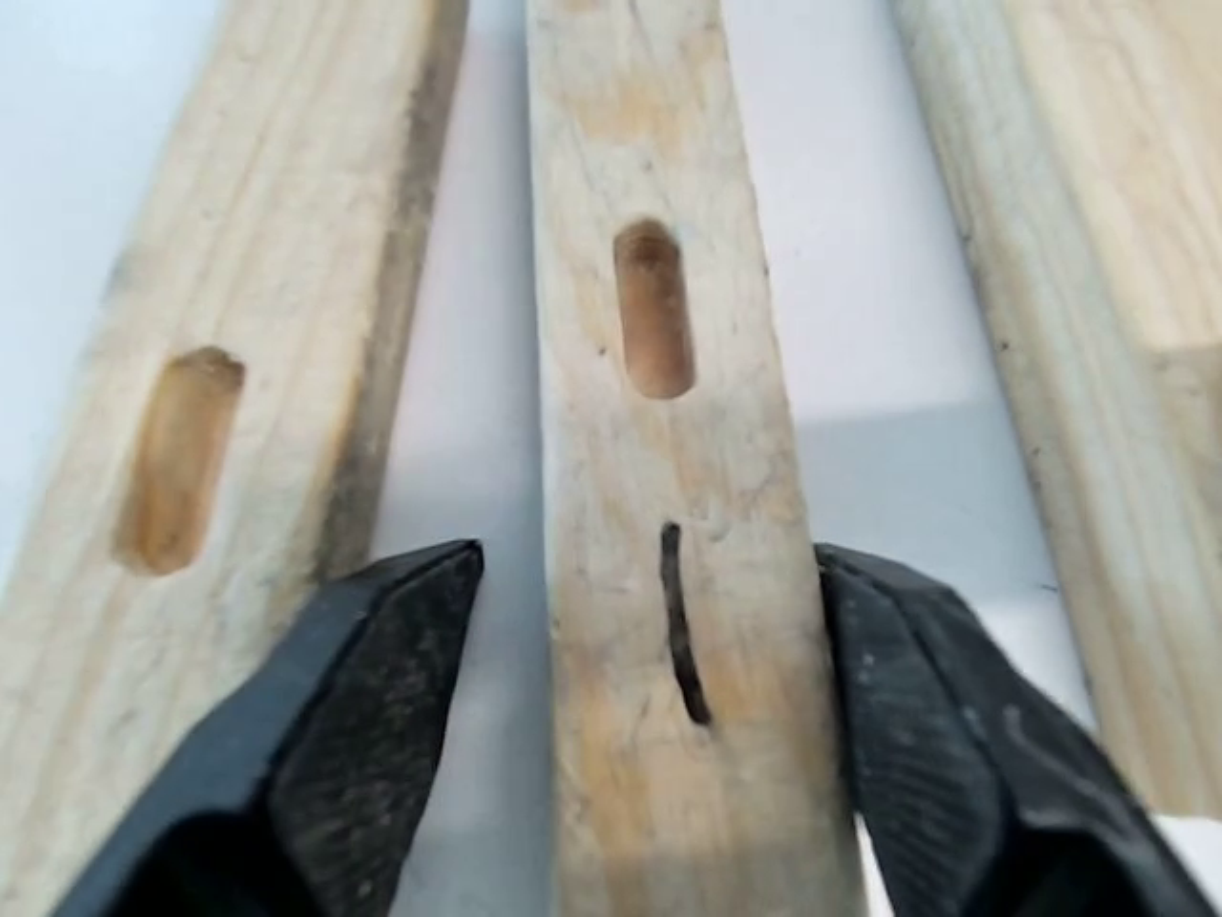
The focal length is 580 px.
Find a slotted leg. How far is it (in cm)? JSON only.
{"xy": [640, 115], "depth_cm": 10.9}
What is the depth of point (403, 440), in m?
0.110
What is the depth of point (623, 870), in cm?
7.3
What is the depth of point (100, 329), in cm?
9.7
